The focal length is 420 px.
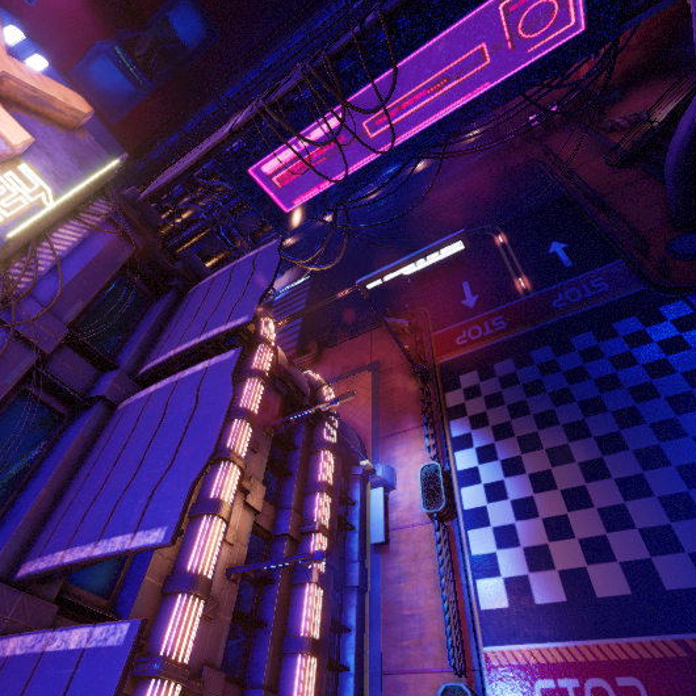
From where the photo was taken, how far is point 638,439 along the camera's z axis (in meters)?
16.1

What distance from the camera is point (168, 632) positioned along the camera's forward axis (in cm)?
880

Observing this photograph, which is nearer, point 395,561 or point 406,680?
point 406,680

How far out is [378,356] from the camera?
27.3 metres

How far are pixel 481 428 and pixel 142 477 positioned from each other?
1613cm

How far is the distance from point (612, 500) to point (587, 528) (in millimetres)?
1316

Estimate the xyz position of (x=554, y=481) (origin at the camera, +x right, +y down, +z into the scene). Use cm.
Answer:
(784, 509, 1660)

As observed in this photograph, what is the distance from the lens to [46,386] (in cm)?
936

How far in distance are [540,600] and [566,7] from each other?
62.1ft

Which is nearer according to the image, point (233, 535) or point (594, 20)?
point (233, 535)

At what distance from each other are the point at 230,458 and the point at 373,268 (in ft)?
88.9

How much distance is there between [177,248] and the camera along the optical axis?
20673mm

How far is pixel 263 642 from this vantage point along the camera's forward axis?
39.3 ft

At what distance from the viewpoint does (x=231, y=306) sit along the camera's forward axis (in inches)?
412

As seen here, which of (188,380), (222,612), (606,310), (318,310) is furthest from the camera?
(318,310)

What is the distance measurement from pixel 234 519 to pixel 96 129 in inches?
1743

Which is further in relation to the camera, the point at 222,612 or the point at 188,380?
the point at 222,612

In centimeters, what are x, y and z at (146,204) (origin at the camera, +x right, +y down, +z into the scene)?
(-713, -506, 1436)

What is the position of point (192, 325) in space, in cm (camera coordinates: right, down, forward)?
(-420, -62, 1104)

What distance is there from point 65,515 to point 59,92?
10006 millimetres

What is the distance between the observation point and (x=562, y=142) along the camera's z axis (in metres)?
33.6

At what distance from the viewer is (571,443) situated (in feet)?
56.7

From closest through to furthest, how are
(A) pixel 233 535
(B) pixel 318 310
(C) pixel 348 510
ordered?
(A) pixel 233 535
(C) pixel 348 510
(B) pixel 318 310
